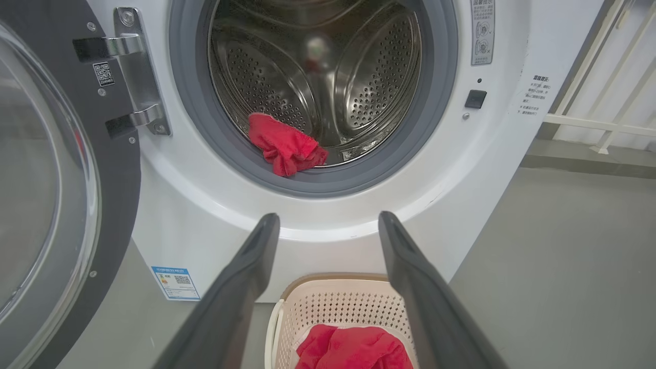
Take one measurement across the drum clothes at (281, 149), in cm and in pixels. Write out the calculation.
True size ≈ 12.1 cm
Edge pixels: (248, 131), (314, 167)
Size in pixels = √((314 − 248)² + (167 − 131)²) = 75 px
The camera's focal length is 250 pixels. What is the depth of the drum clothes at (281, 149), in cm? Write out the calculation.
Distance = focal length × true size ÷ size in pixels = 250 × 12.1 ÷ 75 = 40.3 cm
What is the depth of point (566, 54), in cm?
26.5
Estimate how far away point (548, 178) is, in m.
1.21
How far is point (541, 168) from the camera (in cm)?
123.1
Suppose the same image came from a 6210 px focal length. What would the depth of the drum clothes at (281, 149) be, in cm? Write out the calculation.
Distance = focal length × true size ÷ size in pixels = 6210 × 12.1 ÷ 75 = 1001.9 cm
